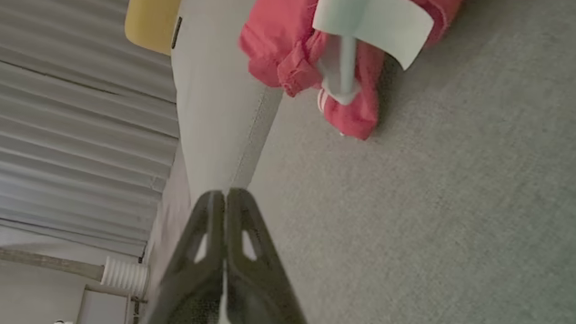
(1) Depth estimate for the spot at pixel (90,301), please. Use a full sentence.
Solution: The picture puts the spot at pixel (90,301) at a depth of 296.6 cm.
(2) Which one is less deep in the scene, the spot at pixel (340,246) or the spot at pixel (112,136)? Use a full sentence.
Solution: Of the spot at pixel (340,246) and the spot at pixel (112,136), the lower depth value goes to the spot at pixel (340,246).
(3) If I'm looking through this camera, how far away is the spot at pixel (294,43)? Use a full sentence.
Solution: Along the camera's viewing axis, the spot at pixel (294,43) is 24.5 cm out.
